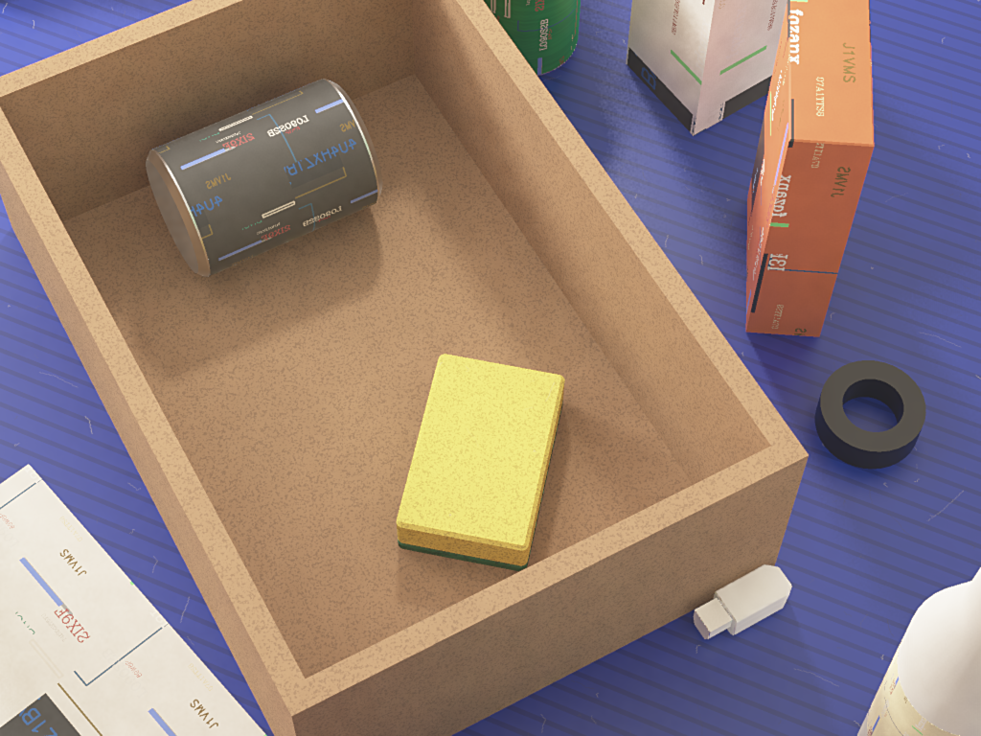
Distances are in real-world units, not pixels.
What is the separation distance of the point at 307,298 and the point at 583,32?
24.7cm

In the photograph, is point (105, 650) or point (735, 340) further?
point (735, 340)

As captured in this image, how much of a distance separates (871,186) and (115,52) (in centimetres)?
42.7

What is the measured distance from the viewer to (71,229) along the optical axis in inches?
43.02

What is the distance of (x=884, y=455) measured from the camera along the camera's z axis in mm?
1010

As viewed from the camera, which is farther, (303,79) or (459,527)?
(303,79)

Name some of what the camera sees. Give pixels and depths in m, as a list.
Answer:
- plug (743, 602): 0.963 m
- box (809, 165): 0.934 m

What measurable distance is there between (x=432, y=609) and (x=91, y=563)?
175 millimetres

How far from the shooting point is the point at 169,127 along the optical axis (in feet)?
3.536

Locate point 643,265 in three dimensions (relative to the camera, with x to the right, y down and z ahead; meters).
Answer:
(0.073, -0.049, 0.943)

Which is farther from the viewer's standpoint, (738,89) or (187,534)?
(738,89)

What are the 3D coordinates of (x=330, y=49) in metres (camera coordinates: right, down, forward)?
(-0.089, -0.178, 1.094)

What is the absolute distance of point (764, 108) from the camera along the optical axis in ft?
3.753

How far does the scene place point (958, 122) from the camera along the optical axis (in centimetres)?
114.0

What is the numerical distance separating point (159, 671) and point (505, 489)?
0.630 feet

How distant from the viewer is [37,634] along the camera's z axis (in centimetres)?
97.1

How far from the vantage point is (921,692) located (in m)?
0.819

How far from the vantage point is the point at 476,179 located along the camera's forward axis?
3.650 ft
